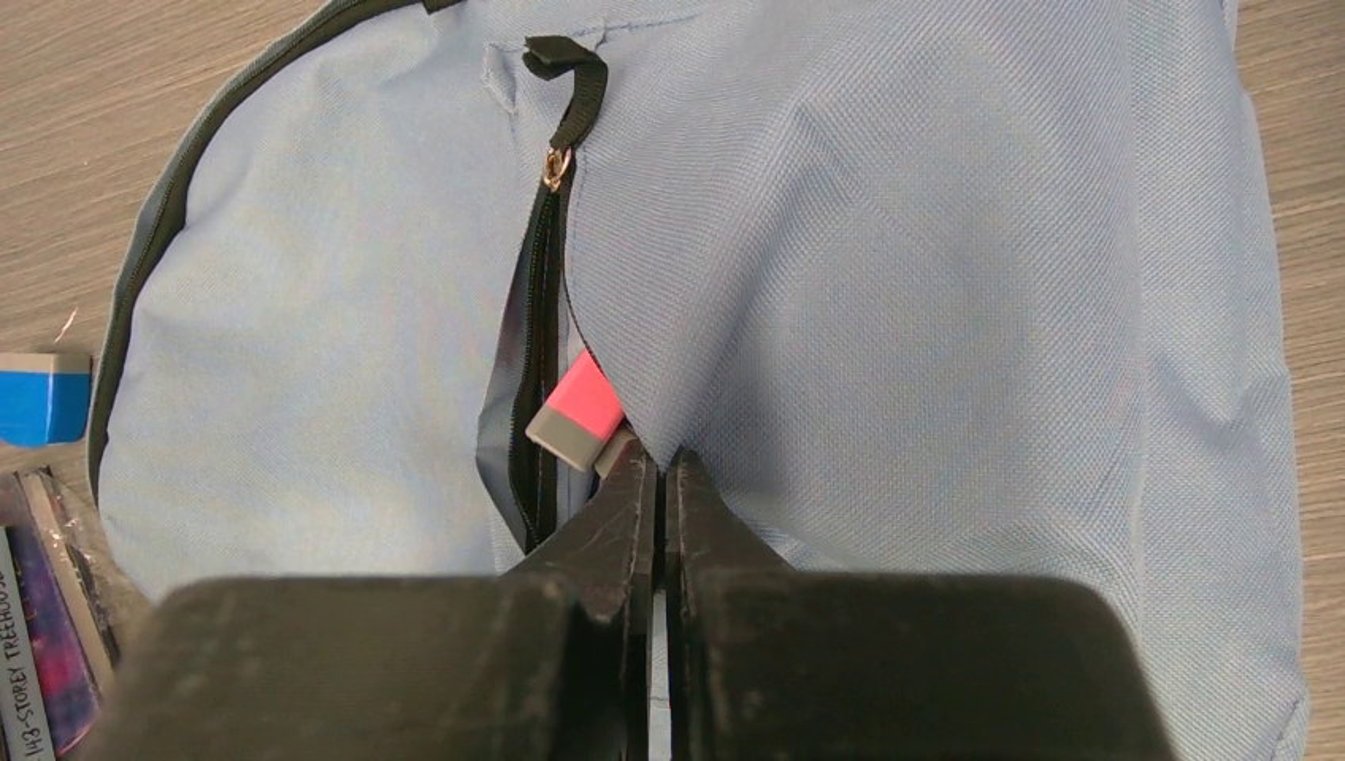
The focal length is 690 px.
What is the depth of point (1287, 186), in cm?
27.4
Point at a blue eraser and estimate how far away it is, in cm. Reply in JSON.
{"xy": [43, 397], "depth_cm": 37.0}
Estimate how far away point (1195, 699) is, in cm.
18.3
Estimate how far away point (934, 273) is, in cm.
17.6
